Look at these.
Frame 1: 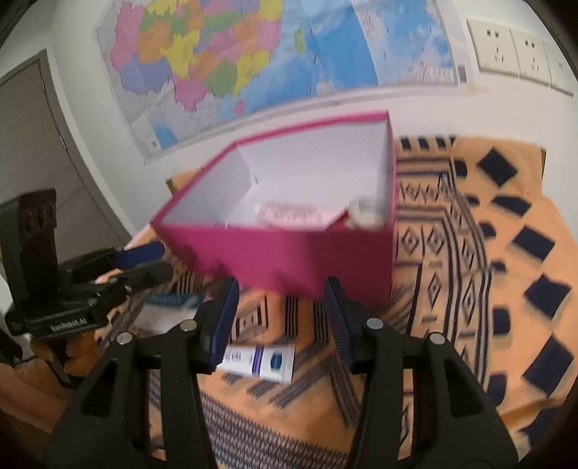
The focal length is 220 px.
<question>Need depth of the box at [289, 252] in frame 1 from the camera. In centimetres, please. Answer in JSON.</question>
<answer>{"estimate_cm": 17.0}</answer>
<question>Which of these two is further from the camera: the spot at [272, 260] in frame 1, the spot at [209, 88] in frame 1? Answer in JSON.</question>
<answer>{"estimate": "spot at [209, 88] in frame 1"}</answer>
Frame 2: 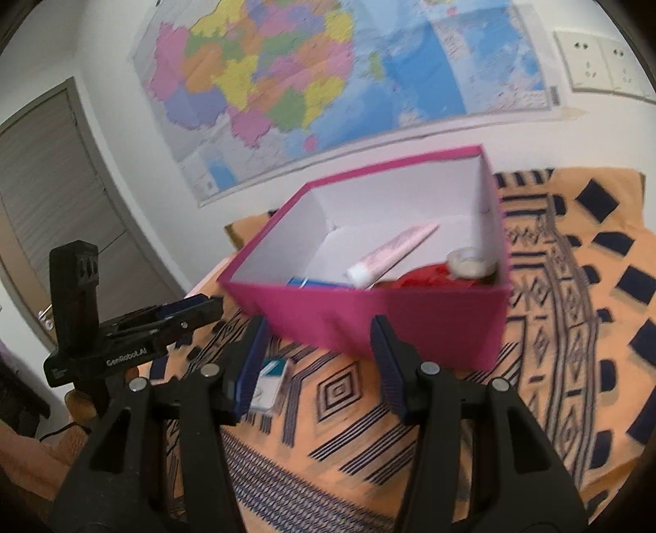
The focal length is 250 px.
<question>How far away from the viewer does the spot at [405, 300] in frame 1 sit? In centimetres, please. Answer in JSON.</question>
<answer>{"estimate_cm": 17.5}</answer>
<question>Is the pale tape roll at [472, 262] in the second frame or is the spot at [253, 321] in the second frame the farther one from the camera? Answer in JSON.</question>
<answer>{"estimate": "pale tape roll at [472, 262] in the second frame"}</answer>
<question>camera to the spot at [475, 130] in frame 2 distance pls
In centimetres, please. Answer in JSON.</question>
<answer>{"estimate_cm": 26.6}</answer>
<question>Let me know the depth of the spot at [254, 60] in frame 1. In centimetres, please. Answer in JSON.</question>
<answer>{"estimate_cm": 31.8}</answer>
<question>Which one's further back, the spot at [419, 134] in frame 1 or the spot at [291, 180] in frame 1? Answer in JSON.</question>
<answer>{"estimate": "spot at [291, 180] in frame 1"}</answer>
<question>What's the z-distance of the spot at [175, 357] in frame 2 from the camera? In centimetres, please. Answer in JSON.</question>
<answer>{"estimate_cm": 36.6}</answer>
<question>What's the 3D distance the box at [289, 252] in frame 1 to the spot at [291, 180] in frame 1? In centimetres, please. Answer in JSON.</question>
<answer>{"estimate_cm": 26.8}</answer>
